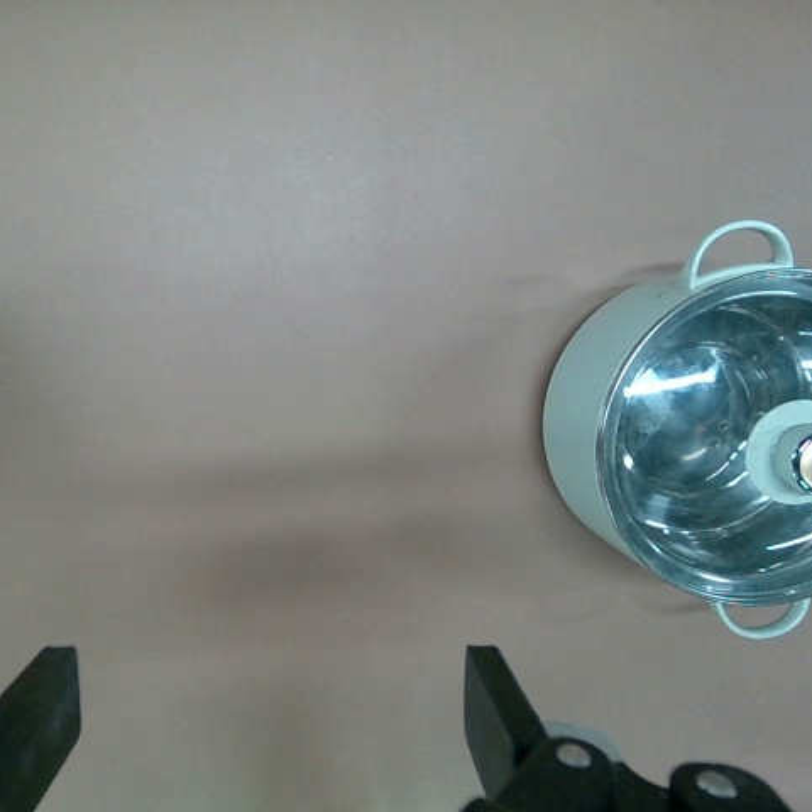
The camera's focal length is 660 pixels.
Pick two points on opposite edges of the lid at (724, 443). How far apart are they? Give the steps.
Physical size ≈ 23.3 cm
Edge pixels: (724, 281), (724, 599)
Size in the image = 599 - 281 = 318 px
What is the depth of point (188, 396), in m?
0.583
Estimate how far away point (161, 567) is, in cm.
60.8
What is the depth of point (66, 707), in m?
0.146
